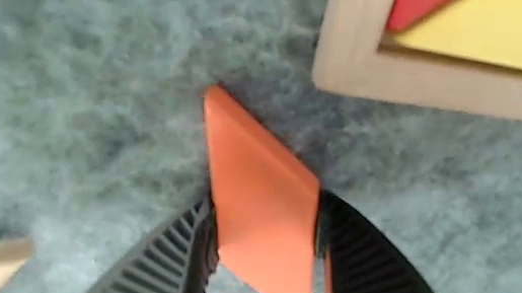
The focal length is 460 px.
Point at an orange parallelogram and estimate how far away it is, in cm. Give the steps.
Pixel: (262, 197)
Edge pixels: (216, 209), (318, 199)
Span in pixels = sqrt((318 - 216)^2 + (209 - 199)^2) = 102 px
Real span: about 2.4 cm
Distance from the camera = focal length * real span / span in pixels = 460 * 2.4 / 102 = 10.8 cm
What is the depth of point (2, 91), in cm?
8.8
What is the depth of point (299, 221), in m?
0.108
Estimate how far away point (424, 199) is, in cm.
11.9
